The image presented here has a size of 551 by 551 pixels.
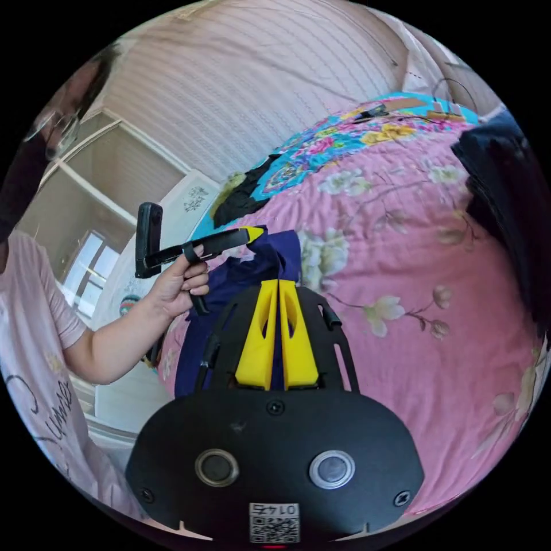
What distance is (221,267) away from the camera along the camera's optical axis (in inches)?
22.08

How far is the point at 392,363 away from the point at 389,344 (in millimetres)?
24

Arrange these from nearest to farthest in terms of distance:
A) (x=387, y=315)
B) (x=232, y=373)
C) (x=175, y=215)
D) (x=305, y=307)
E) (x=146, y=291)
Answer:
(x=232, y=373)
(x=305, y=307)
(x=387, y=315)
(x=146, y=291)
(x=175, y=215)

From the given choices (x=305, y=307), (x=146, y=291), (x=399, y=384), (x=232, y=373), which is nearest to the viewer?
(x=232, y=373)

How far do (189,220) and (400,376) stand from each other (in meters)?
1.734

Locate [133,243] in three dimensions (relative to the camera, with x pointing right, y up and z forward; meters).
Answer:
(-1.156, 0.313, 0.991)

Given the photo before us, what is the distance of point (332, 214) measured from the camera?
33.2 centimetres

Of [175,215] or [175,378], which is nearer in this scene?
[175,378]

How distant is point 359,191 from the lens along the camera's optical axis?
30.1cm

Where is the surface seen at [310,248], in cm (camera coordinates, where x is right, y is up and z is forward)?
(7.6, 7.2, 33.7)

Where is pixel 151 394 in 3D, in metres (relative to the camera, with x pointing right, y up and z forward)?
(-1.070, -0.974, 0.940)

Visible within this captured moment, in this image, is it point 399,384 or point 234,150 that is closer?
point 399,384

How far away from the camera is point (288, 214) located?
17.36 inches

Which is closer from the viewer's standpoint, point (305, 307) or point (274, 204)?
point (305, 307)

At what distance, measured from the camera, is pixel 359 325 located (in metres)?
0.195

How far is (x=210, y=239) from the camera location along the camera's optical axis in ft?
0.700

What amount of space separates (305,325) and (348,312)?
0.162 m

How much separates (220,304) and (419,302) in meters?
0.461

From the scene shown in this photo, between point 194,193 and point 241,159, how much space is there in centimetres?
61.9

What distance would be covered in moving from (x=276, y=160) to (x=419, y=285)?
110.9 centimetres

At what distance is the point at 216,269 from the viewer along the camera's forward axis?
57.9 centimetres

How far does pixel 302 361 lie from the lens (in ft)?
0.212

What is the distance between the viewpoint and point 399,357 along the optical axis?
14.3 centimetres
